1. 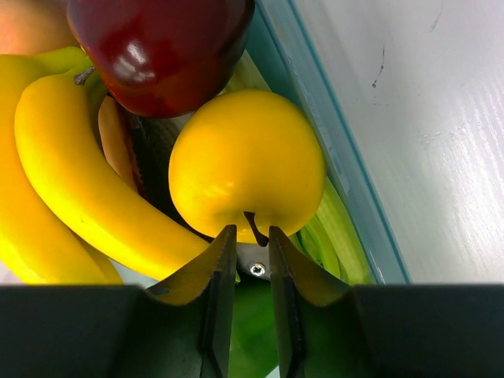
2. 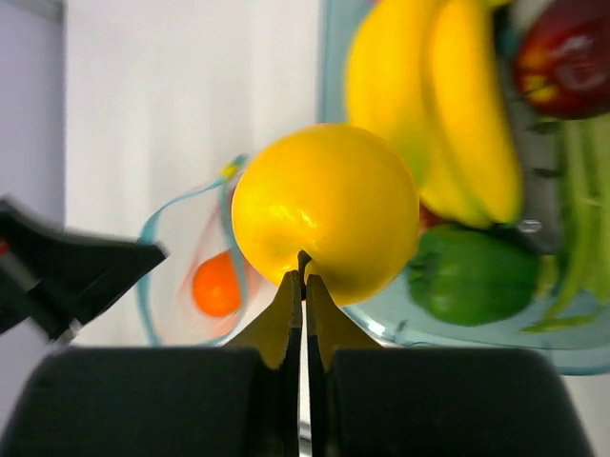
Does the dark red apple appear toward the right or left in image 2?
Right
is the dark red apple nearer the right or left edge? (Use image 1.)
Left
